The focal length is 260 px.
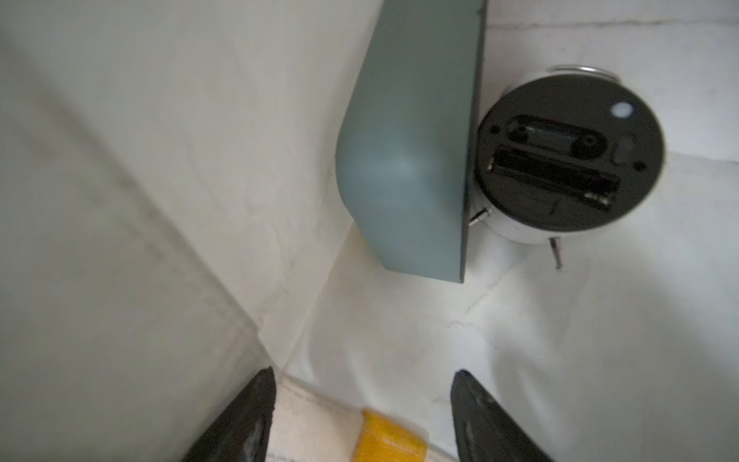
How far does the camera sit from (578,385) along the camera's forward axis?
13.6 cm

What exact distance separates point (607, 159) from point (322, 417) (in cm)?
18.9

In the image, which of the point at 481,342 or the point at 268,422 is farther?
the point at 481,342

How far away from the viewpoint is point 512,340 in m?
0.15

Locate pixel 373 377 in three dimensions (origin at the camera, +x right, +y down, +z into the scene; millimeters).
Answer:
(7, 82, 157)

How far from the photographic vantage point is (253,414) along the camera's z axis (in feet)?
0.25

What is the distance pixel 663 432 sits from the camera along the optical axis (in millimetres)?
123

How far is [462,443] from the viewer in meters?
0.09

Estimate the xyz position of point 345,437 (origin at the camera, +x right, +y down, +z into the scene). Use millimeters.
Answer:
(-9, 111, 149)

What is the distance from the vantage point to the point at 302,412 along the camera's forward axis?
15.9cm

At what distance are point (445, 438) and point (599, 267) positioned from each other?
0.418 feet

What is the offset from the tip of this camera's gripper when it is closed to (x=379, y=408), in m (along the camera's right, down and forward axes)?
(0.010, 0.045, 0.056)

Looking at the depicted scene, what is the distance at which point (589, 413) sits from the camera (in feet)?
0.43

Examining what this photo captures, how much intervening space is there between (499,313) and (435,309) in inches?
1.46

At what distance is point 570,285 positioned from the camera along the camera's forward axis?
0.15 m

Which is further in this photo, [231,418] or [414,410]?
[414,410]

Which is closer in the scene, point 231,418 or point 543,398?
point 231,418

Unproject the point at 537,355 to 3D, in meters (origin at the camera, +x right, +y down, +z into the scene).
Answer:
(0.098, 0.064, 0.145)

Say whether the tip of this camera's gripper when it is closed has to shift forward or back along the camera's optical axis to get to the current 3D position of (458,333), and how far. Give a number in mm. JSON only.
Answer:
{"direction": "forward", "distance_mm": 61}

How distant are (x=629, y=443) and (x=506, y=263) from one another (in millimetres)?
94

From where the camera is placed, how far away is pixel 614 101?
0.359 ft

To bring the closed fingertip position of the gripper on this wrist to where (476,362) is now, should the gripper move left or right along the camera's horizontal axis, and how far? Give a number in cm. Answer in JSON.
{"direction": "right", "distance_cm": 6.6}

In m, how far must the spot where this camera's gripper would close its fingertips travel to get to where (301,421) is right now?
0.09

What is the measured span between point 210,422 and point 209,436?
0.068ft

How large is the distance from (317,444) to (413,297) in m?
0.10

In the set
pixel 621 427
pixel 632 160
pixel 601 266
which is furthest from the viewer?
pixel 601 266

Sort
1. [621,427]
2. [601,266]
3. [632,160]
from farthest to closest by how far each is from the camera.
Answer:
1. [601,266]
2. [621,427]
3. [632,160]
